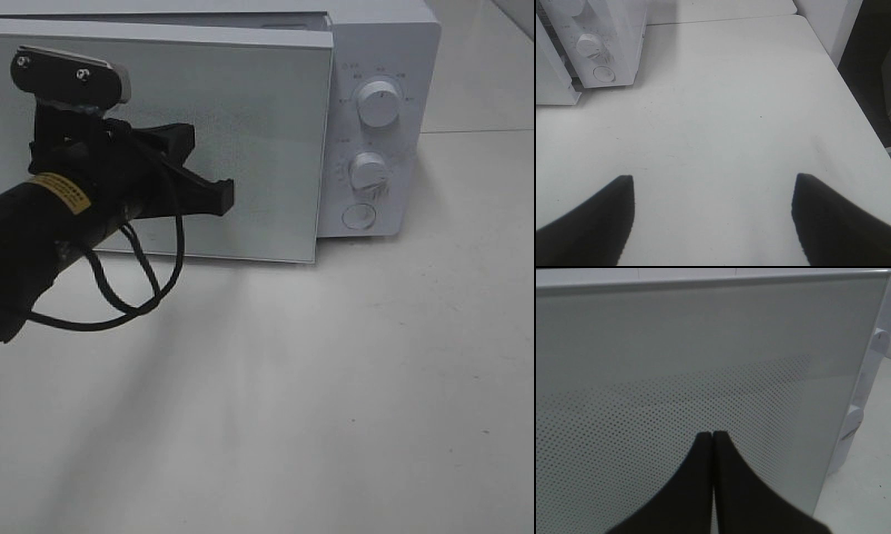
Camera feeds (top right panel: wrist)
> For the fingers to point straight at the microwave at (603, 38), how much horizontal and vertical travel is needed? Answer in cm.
17 centimetres left, then 4 centimetres up.
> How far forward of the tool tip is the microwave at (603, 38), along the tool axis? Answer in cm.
37 centimetres.
